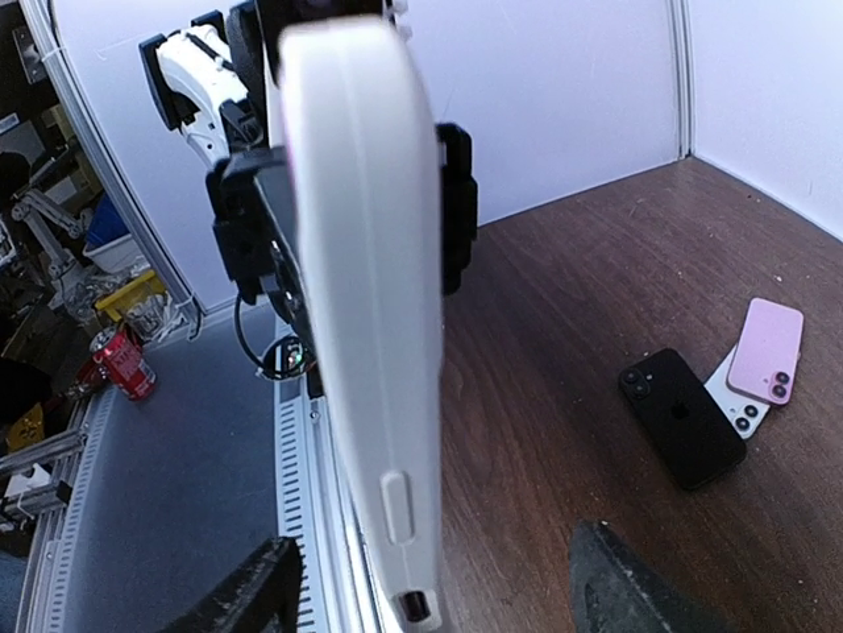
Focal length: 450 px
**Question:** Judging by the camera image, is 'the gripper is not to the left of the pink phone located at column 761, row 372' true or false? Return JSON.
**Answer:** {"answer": "false"}

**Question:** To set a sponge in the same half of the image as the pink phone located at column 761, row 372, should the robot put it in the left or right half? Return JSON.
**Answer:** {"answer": "right"}

